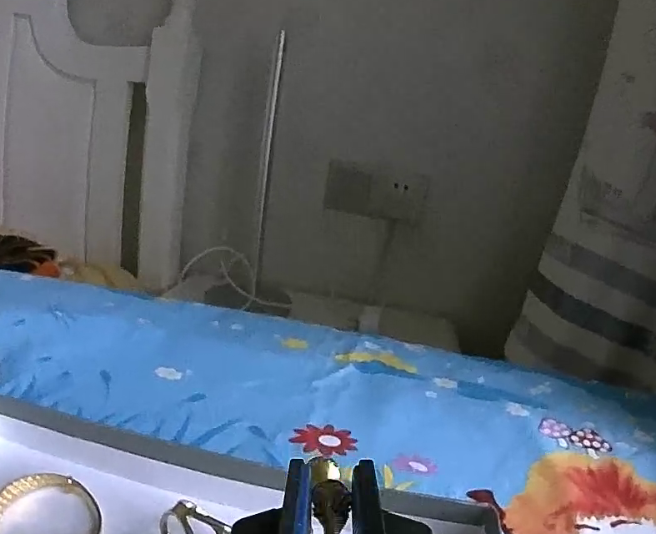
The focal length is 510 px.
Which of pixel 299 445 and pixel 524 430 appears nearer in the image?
pixel 299 445

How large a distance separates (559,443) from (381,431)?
0.139 metres

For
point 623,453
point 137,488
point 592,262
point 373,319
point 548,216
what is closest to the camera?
point 137,488

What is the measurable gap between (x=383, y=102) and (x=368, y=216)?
0.684 feet

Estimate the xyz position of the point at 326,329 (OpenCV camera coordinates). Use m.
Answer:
(-0.001, 0.056, 0.458)

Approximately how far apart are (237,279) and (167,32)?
0.468 meters

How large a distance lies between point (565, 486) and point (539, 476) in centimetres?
1.9

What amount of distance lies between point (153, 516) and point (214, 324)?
0.232 meters

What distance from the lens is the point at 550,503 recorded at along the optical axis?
27.2cm

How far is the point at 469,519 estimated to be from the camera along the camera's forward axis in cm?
22.3

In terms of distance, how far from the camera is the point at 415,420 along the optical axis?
1.139ft

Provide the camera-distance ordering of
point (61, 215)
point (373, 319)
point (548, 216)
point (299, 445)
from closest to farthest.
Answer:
point (299, 445)
point (373, 319)
point (548, 216)
point (61, 215)

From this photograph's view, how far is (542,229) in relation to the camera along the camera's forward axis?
0.878m

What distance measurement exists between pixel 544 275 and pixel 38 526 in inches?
25.26

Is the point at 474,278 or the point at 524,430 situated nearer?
the point at 524,430

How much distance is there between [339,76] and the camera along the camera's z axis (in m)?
0.864

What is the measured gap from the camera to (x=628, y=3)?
0.559 metres

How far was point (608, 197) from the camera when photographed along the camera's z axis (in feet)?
1.874

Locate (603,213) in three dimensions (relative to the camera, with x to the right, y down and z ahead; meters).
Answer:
(0.341, -0.078, 0.575)

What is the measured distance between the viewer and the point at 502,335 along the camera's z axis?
3.079 feet

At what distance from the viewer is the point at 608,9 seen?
0.741 m

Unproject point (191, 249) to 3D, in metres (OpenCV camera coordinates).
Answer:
(-0.262, -0.039, 0.968)

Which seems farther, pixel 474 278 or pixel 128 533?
pixel 474 278
